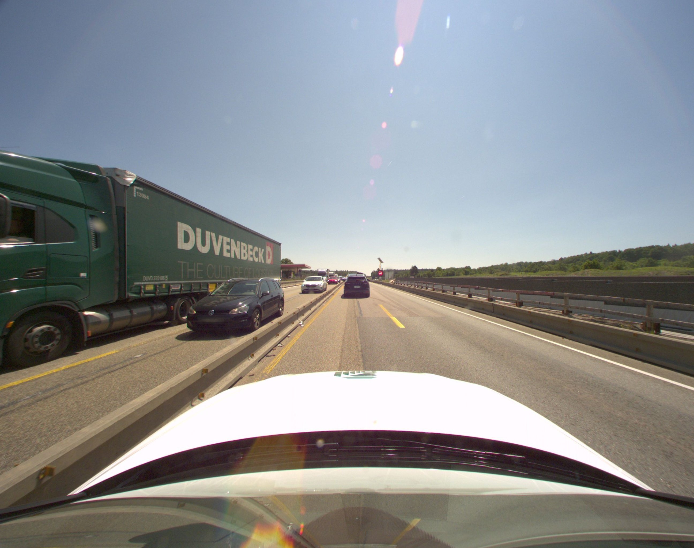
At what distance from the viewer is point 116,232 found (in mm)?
6011

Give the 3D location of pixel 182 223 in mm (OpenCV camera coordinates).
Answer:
(-5415, -1545, 8286)

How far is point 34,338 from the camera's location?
451 cm

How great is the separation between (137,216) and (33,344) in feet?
11.1

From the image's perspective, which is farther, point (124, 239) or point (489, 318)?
point (489, 318)

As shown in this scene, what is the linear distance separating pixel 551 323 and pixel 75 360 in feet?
35.5

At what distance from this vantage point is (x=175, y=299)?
8515 mm

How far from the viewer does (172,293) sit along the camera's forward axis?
25.5 ft

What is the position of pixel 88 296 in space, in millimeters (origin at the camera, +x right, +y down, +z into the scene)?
(-5411, 477, 5337)

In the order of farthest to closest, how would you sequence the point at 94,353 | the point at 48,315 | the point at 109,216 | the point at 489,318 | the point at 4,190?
the point at 489,318, the point at 109,216, the point at 94,353, the point at 48,315, the point at 4,190

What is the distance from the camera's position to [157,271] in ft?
23.6

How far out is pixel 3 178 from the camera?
423cm

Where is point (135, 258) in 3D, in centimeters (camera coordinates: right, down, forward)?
(-537, -33, 645)

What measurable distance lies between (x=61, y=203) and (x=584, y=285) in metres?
54.6

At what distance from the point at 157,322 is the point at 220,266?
3.30 metres

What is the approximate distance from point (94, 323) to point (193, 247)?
3.87 meters

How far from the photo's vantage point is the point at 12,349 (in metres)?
4.26

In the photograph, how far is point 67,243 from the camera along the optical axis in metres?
5.07

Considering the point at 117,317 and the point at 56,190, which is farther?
the point at 117,317

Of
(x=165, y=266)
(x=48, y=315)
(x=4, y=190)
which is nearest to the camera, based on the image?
(x=4, y=190)

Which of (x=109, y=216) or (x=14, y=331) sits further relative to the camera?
(x=109, y=216)

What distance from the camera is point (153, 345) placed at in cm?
593

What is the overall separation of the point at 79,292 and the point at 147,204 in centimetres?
275
